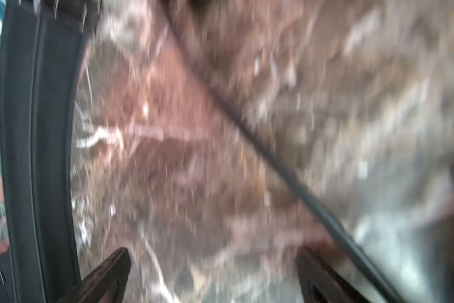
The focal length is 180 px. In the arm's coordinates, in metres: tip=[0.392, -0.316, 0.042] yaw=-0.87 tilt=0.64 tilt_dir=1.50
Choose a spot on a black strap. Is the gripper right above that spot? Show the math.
Black strap: at (35, 138)
Going straight down, the gripper lands at: (229, 238)
Error right in the picture ~ -0.243 m
Error up in the picture ~ 0.065 m
Picture right, in the arm's axes = (cos(yaw), sin(yaw)) = (cos(-0.87), sin(-0.87)) = (0.645, -0.764)
Picture up, in the arm's axes = (-sin(yaw), cos(yaw)) = (0.764, 0.645)
Move = error right * picture right + error up * picture up = -0.243 * (0.645, -0.764) + 0.065 * (0.764, 0.645) = (-0.107, 0.228) m
Goal = tip + move = (0.392, -0.316) + (-0.107, 0.228) = (0.285, -0.088) m
Length of the move = sqrt((-0.107)**2 + 0.228**2) = 0.252 m
Lined up (within 0.02 m)? 0.252 >= 0.02, so no
